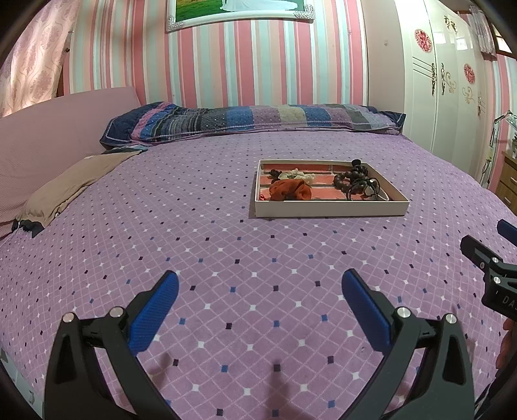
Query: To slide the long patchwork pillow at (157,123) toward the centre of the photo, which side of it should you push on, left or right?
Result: Left.
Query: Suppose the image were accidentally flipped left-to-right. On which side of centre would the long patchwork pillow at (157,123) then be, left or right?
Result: Right.
